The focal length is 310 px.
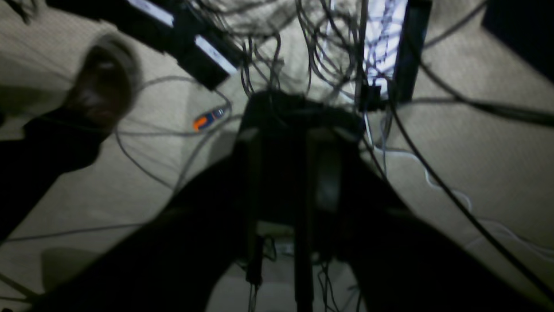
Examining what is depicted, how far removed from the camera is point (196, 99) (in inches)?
17.00

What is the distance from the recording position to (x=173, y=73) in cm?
41.2

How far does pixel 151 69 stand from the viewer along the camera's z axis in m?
0.41

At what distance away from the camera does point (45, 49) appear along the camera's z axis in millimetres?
402

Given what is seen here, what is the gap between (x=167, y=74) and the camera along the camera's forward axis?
0.41m

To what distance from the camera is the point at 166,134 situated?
1.525 ft

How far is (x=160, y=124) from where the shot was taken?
1.496ft
